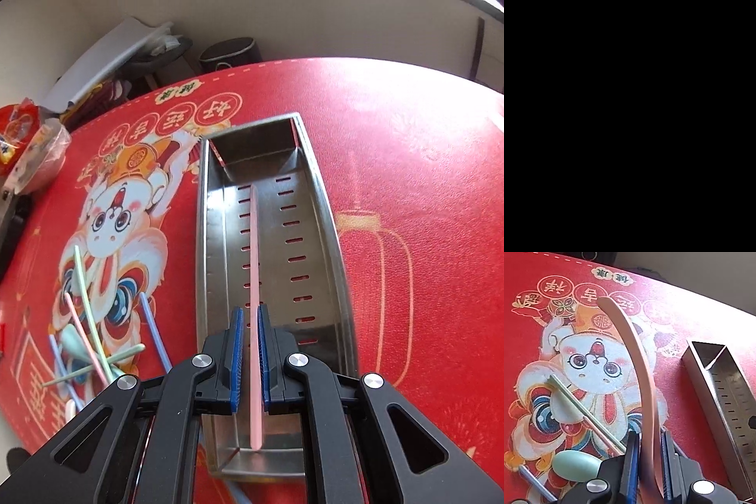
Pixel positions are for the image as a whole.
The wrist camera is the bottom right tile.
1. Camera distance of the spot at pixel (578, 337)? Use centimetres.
39.8 centimetres
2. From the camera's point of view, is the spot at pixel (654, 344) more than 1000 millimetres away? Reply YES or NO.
NO
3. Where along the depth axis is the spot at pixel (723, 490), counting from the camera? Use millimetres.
75 millimetres
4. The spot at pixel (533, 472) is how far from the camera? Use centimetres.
25.3 centimetres
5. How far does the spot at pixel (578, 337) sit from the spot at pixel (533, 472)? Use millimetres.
223 millimetres
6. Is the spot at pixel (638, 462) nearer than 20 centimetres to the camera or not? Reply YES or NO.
YES
